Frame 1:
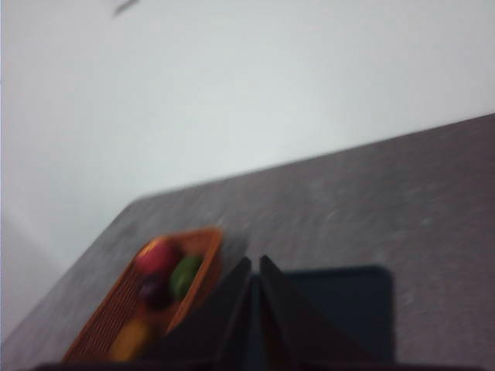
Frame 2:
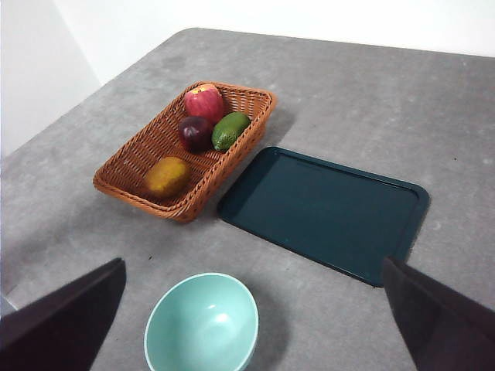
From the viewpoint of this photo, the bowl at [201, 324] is 40.7 centimeters away.
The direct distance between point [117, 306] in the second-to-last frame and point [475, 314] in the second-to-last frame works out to 52.6 centimeters.
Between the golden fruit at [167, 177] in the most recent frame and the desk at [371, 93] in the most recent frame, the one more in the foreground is the golden fruit.
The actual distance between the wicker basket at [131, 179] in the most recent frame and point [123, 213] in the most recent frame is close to 6.3 centimeters.
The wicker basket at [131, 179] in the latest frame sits 59.0 centimeters from the camera.
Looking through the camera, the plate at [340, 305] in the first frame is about 45.4 centimeters away.
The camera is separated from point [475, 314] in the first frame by 37.8 centimeters.
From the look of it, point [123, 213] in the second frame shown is 56.4 centimeters from the camera.
